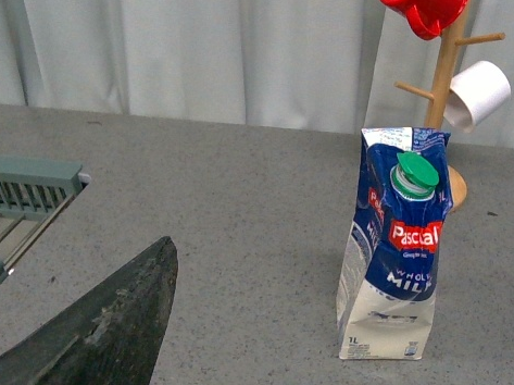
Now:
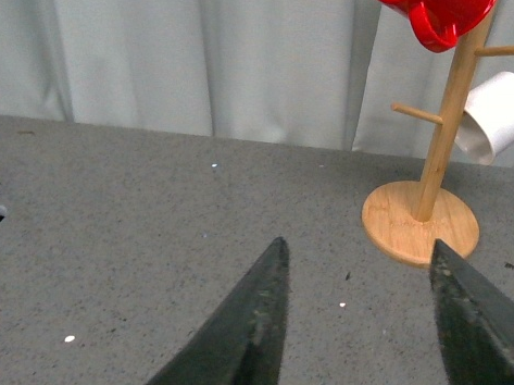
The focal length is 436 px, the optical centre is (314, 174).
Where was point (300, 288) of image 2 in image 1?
[327, 228]
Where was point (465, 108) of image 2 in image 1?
[450, 86]
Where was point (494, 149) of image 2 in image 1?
[474, 120]
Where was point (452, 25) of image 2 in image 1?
[437, 21]
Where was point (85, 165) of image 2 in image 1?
[146, 146]
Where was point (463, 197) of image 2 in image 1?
[454, 166]
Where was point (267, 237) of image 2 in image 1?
[298, 194]
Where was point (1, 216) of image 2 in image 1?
[85, 183]
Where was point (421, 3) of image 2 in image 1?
[414, 6]
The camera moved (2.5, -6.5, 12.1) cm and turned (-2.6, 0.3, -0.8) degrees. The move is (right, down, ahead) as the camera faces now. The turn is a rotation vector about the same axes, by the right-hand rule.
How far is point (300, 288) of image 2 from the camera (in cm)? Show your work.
Same point in image 1: (327, 228)
Lens distortion: small
Without the rotation = (327, 228) rotated by (2.6, -0.3, 0.8) degrees = (324, 208)
Parallax in y = 208 - 288 = -80 px
Pixels from centre = 208 - 174 = 34 px
Depth = (focal length * move down - pixels from centre * move ahead) / parallax = (436 * (-6.5) - 34 * 12.1) / (-80) = (-2834 - 411.4) / (-80) = -3245.4 / (-80) = 40.6 cm
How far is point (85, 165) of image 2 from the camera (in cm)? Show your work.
Same point in image 1: (146, 146)
Lens distortion: small
Without the rotation = (146, 146) rotated by (2.6, -0.3, 0.8) degrees = (143, 124)
Parallax in x = 143 - 85 = 58 px
Pixels from centre = 143 - 314 = -171 px
Depth = (focal length * move right - pixels from centre * move ahead) / parallax = (436 * 2.5 - (-171) * 12.1) / 58 = (1090 - (-2069.1)) / 58 = 3159.1 / 58 = 54.5 cm
